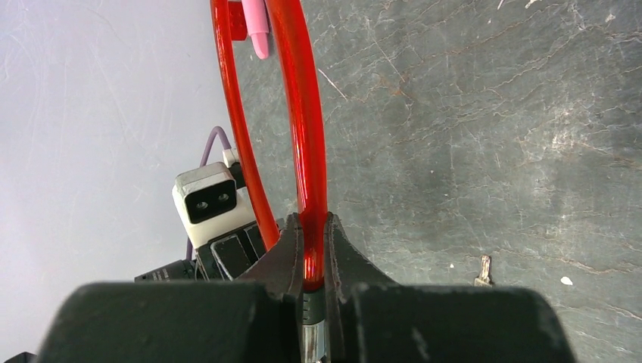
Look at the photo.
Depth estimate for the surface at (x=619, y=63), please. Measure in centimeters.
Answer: Along the camera's viewing axis, the surface at (x=619, y=63) is 19.2 centimeters out.
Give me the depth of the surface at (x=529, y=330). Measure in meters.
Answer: The depth of the surface at (x=529, y=330) is 0.031 meters.
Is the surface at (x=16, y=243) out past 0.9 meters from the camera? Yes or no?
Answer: no
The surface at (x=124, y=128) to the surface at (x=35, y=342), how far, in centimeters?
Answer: From the surface at (x=124, y=128) to the surface at (x=35, y=342) it is 44.7 centimeters.
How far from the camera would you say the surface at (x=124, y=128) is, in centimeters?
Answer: The distance from the camera to the surface at (x=124, y=128) is 66.1 centimeters.
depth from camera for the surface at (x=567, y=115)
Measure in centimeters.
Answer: The camera sees the surface at (x=567, y=115) at a depth of 21.9 centimeters.
